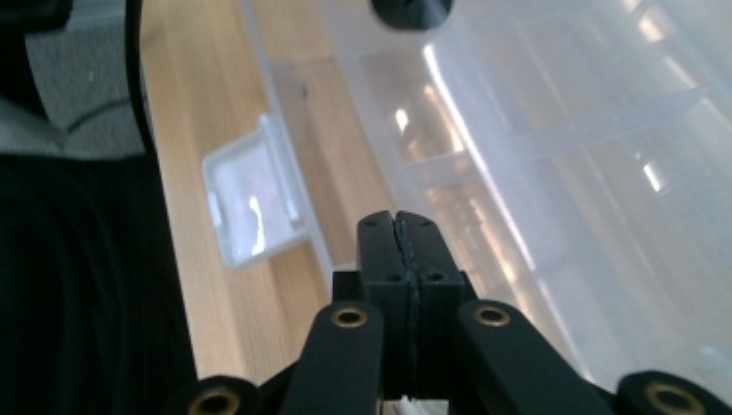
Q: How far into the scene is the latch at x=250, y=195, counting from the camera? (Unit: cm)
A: 23 cm
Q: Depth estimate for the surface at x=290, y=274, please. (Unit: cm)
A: 29 cm
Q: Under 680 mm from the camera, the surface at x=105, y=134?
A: No
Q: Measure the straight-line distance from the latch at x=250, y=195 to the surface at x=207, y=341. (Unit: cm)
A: 10 cm
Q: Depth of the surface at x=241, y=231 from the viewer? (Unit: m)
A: 0.22 m
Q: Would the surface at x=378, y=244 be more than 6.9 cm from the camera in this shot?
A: Yes
